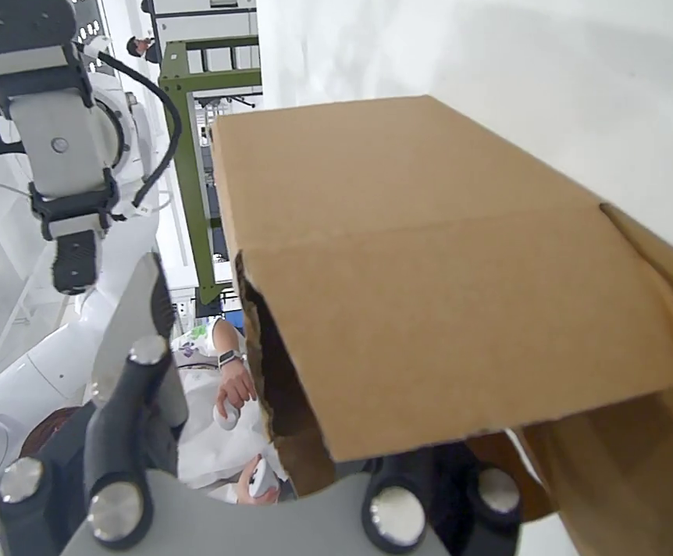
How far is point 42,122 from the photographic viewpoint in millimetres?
164

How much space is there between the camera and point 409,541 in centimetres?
5.6

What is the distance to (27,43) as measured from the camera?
126 millimetres

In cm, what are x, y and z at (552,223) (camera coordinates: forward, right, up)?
(8.5, 4.6, 1.2)

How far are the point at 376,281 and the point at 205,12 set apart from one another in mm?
1512

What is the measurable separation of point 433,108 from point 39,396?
558mm

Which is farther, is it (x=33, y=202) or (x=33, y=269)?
(x=33, y=269)

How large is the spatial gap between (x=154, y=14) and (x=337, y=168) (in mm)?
1536

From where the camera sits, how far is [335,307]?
66 mm

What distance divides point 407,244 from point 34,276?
650.9cm

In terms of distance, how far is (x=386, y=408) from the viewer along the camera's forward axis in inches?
2.29

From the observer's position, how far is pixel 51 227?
0.17 metres

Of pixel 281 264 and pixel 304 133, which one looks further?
pixel 304 133

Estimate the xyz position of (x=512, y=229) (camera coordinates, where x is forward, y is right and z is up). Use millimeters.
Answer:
(83, 37, 10)

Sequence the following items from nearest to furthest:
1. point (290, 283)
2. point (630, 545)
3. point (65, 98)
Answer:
point (290, 283) < point (630, 545) < point (65, 98)

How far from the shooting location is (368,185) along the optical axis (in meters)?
0.09

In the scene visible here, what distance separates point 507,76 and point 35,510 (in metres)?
0.15

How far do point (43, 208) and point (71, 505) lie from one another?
0.591 feet

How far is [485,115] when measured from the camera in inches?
4.52

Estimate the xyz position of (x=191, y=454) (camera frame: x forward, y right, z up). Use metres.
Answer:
(0.830, -0.333, -0.405)

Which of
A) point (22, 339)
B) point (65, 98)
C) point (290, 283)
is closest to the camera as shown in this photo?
point (290, 283)

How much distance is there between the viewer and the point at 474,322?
68 millimetres

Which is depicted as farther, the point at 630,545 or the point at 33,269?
the point at 33,269
